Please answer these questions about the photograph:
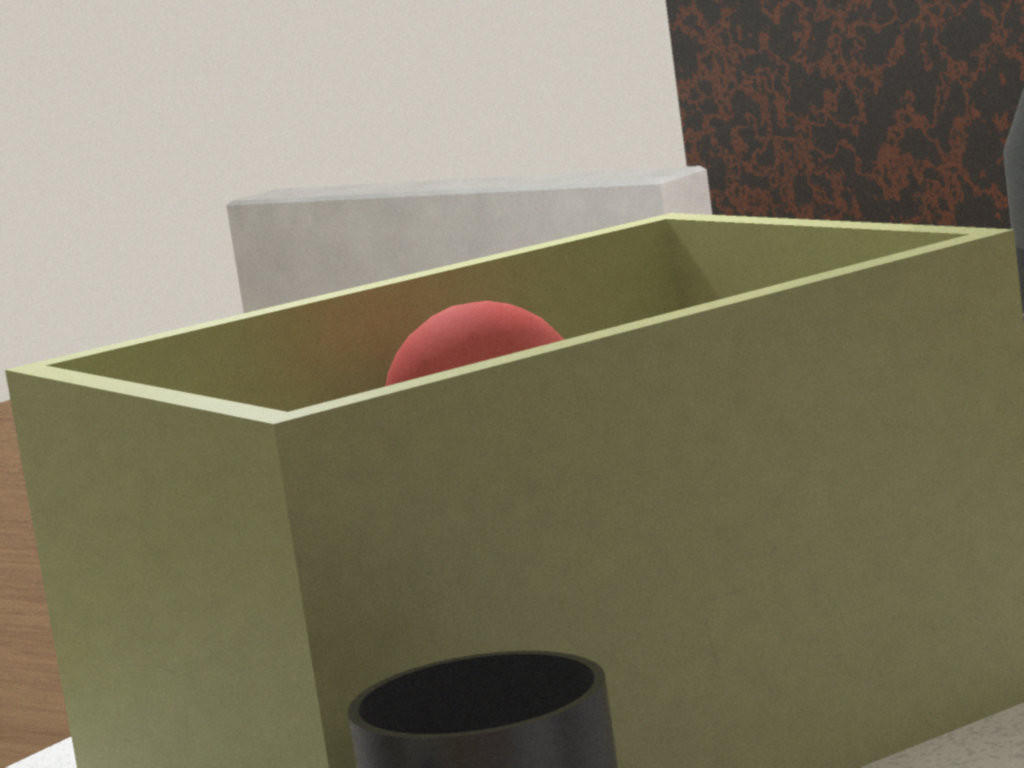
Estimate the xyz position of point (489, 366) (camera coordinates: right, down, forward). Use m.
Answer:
(-0.007, -0.005, 0.800)

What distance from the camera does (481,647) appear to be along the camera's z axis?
806 mm

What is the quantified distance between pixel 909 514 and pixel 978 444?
39 mm

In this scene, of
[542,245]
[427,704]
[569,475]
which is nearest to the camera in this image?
[427,704]

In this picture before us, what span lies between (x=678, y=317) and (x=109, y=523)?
0.20 metres

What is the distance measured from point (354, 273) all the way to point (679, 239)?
5.027 feet

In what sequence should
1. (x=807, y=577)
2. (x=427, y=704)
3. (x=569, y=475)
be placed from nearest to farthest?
(x=427, y=704) < (x=569, y=475) < (x=807, y=577)

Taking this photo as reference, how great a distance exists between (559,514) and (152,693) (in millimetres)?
162

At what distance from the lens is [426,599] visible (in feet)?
2.60

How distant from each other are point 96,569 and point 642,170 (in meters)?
1.57

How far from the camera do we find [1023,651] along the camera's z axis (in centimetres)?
93.7

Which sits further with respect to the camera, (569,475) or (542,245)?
(542,245)

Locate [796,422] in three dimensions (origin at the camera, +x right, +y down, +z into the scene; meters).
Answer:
(0.095, 0.013, 0.869)

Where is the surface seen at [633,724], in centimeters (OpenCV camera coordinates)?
(3.9, 11.0, 84.1)

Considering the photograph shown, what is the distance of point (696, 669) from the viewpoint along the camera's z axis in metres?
0.85

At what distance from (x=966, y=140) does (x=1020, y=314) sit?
16.072ft

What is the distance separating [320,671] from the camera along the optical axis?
774 millimetres

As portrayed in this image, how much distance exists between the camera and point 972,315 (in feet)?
2.98

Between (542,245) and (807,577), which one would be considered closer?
(807,577)

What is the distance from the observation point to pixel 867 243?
3.172 feet

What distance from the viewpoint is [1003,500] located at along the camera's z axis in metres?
0.93

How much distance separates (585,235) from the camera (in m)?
1.05
